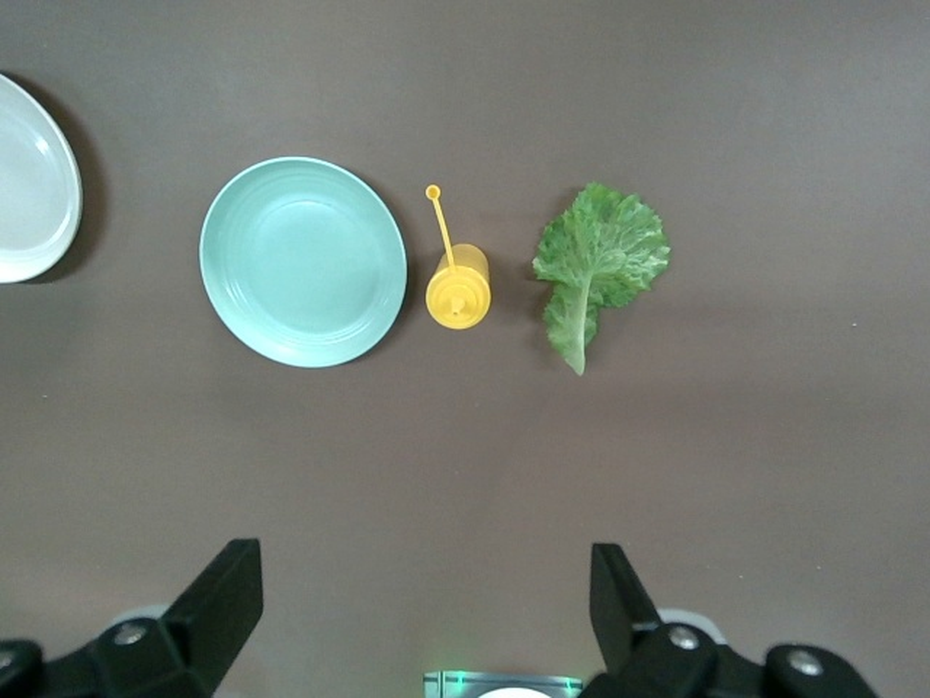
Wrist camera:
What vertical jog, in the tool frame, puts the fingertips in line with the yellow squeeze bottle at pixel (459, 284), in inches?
up 3 inches
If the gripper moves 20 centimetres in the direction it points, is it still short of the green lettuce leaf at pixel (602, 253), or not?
yes
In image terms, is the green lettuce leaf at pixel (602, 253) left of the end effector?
no
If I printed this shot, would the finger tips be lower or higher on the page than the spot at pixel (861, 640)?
higher
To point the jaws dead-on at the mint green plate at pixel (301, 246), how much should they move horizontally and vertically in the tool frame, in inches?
left 6 inches, up 5 inches
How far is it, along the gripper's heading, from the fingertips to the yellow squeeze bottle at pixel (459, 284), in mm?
about 251 millimetres
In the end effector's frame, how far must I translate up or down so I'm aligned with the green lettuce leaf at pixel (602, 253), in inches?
up 4 inches
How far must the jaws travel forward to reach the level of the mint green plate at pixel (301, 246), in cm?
about 40 centimetres
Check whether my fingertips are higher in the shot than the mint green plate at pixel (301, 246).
no
